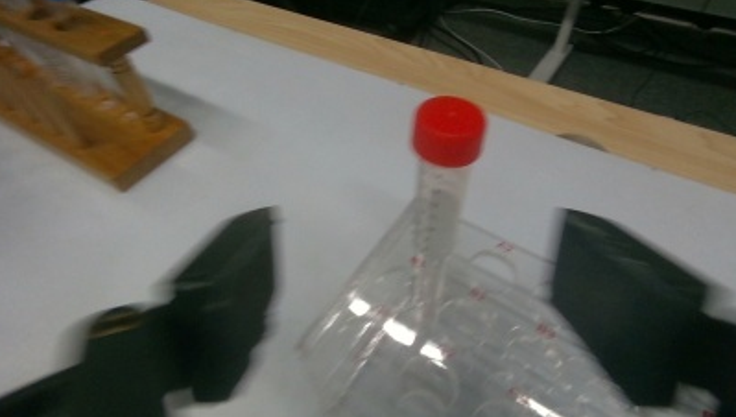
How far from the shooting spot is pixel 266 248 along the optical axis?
0.078m

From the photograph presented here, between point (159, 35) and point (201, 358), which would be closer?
point (201, 358)

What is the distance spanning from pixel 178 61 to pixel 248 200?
205 mm

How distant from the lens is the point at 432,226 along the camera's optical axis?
14.2cm

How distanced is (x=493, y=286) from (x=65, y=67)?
1.082ft

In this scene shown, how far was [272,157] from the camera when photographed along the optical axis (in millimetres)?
292

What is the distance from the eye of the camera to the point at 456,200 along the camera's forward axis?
0.423ft

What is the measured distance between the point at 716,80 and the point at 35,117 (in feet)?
6.160

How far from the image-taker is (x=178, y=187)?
0.905ft

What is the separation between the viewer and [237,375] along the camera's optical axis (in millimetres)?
66

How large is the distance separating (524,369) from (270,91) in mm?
300

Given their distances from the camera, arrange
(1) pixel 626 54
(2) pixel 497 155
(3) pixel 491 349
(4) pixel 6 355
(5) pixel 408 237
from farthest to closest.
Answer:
(1) pixel 626 54 > (2) pixel 497 155 > (4) pixel 6 355 > (5) pixel 408 237 > (3) pixel 491 349

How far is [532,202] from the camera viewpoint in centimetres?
25.6

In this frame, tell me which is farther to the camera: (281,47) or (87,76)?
(281,47)

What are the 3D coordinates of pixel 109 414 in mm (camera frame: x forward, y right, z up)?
(45, -29, -23)

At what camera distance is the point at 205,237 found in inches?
9.73

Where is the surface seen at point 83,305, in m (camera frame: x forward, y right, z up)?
(0.220, -0.155, -0.053)

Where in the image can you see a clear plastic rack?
(463, 358)
